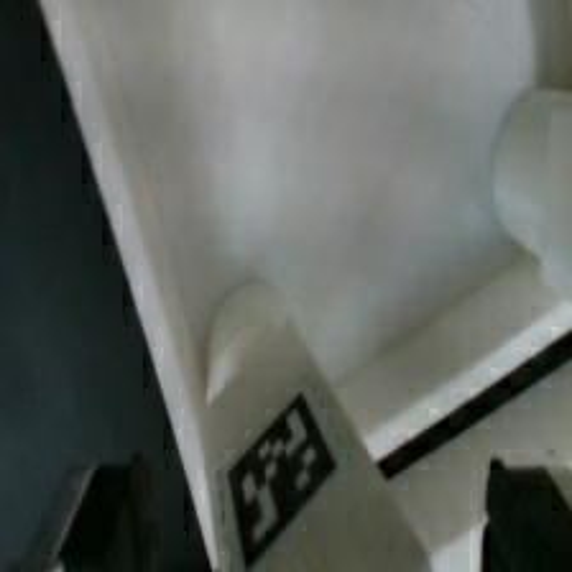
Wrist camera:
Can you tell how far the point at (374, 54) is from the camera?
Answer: 14.3 cm
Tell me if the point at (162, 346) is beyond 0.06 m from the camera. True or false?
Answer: True
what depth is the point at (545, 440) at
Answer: 16.3 cm
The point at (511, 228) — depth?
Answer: 15.6 cm
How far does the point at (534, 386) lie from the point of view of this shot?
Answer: 17.8 cm
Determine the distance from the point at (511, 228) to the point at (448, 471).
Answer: 5.9 cm
